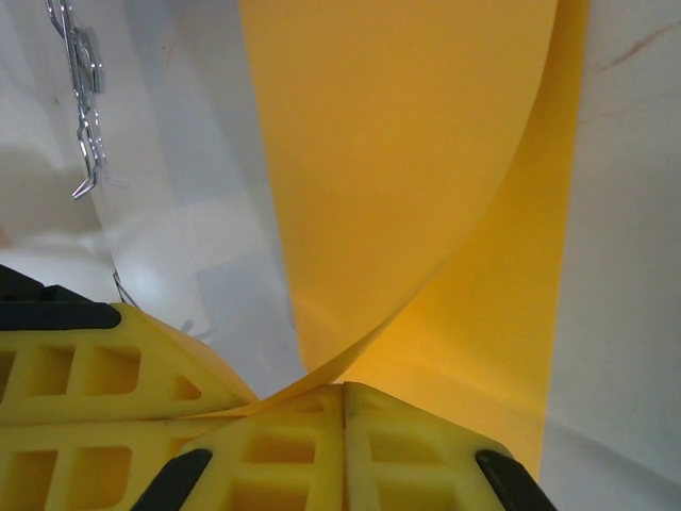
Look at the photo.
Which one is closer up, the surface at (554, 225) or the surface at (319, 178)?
The surface at (554, 225)
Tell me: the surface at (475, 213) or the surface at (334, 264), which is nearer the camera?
The surface at (475, 213)
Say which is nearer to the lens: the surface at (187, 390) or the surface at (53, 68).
The surface at (187, 390)
